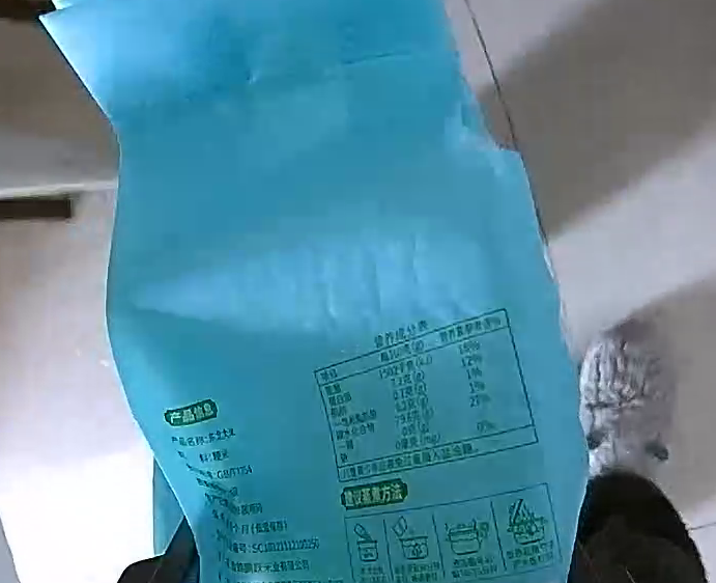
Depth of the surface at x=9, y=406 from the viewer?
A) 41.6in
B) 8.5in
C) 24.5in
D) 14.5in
A
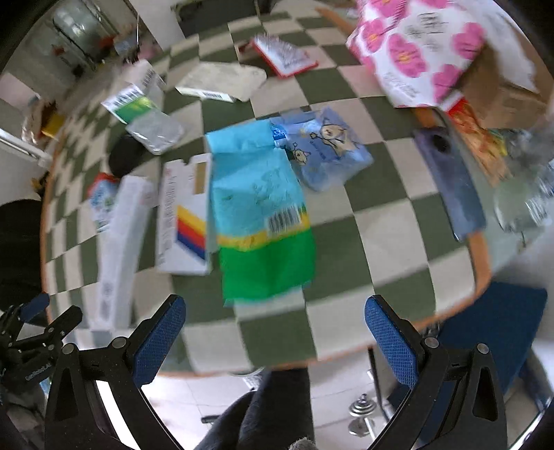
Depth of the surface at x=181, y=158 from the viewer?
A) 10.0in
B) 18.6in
A
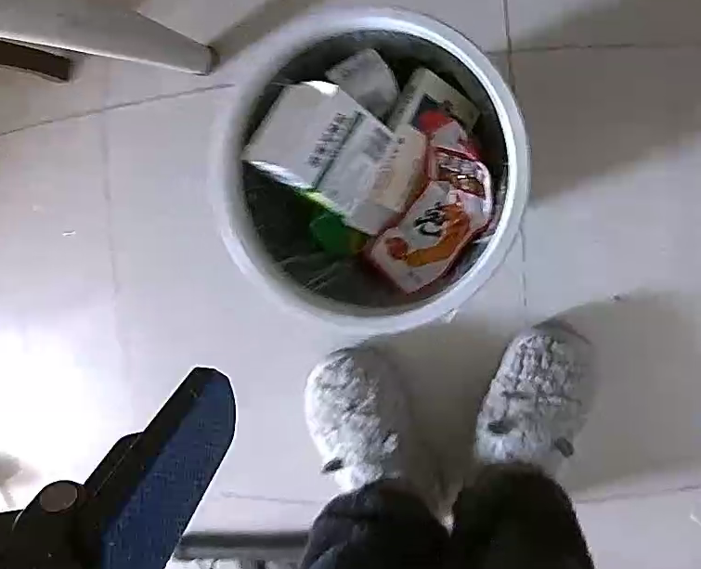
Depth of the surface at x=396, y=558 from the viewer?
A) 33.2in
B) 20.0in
B
